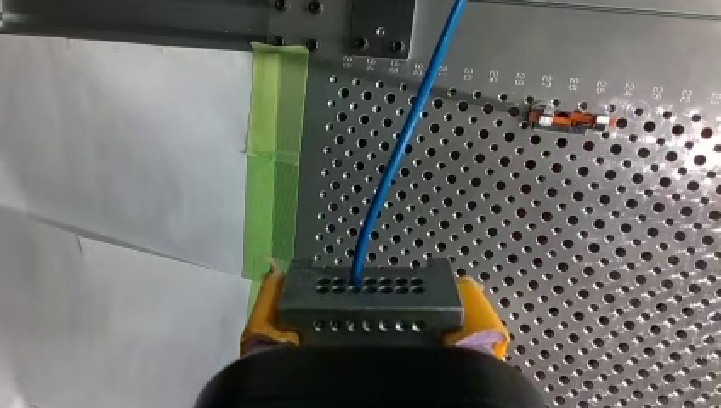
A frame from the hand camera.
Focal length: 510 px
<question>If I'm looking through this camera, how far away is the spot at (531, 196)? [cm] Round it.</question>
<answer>42cm</answer>
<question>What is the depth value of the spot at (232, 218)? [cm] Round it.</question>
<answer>48cm</answer>
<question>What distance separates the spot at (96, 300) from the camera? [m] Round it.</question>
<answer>0.55m</answer>
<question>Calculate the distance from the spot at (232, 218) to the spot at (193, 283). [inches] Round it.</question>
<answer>3in</answer>
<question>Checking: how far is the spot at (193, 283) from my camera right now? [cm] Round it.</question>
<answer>51cm</answer>
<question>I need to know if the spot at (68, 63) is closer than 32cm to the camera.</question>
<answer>no</answer>
